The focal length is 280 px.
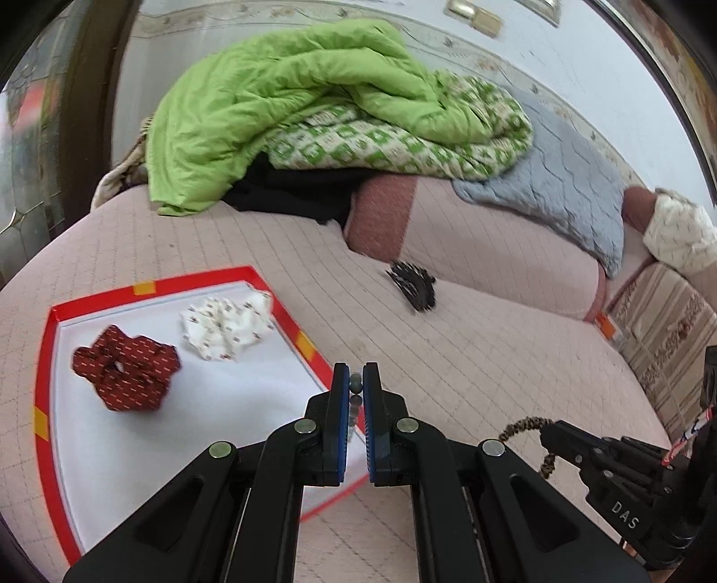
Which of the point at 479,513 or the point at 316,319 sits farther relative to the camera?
the point at 316,319

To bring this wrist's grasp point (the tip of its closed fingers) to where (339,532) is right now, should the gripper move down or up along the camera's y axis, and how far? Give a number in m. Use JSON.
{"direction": "down", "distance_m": 0.134}

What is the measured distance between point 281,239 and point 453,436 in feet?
1.213

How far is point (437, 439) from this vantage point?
0.235 ft

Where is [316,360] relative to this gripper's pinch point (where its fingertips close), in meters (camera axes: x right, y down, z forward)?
(-0.036, 0.020, 0.111)

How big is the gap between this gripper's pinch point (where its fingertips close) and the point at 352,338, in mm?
188

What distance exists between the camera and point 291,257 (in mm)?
406

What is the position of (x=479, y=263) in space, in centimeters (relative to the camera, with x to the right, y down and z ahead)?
(26.1, -7.7, 54.0)

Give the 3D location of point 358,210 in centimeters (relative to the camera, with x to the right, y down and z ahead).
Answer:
(0.3, -17.7, 52.8)

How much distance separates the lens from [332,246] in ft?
1.586

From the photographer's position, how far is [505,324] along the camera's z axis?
454mm

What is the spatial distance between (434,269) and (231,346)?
0.434 meters

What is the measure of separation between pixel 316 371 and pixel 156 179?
0.446 metres

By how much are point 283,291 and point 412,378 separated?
19.1cm

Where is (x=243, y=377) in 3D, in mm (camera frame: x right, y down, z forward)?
(-100, 69, 222)

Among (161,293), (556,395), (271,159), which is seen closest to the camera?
(161,293)

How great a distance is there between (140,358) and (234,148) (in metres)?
0.408

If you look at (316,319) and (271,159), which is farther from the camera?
(271,159)

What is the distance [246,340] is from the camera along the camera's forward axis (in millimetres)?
215

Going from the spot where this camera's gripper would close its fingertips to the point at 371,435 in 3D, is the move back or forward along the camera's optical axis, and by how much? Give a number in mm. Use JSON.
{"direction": "back", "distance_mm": 54}

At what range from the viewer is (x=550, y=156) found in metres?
0.478

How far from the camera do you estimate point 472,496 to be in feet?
0.196

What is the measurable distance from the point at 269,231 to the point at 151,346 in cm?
29.6

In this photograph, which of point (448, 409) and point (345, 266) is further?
point (345, 266)

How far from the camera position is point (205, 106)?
1.194 ft

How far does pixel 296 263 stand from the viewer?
0.399 meters

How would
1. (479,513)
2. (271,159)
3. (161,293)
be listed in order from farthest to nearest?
1. (271,159)
2. (161,293)
3. (479,513)
